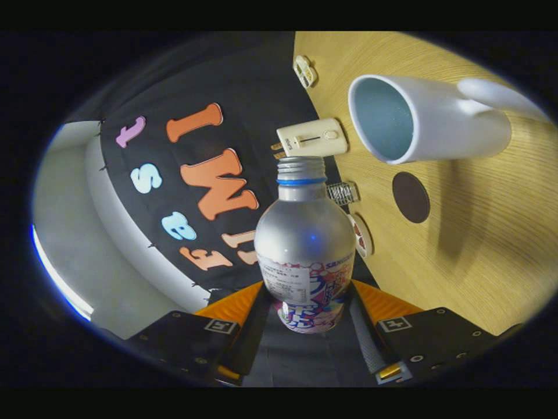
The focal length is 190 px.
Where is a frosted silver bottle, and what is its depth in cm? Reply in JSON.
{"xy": [304, 237], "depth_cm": 9.6}
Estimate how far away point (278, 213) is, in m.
0.103
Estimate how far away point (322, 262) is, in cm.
9.8
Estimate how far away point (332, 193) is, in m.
0.551
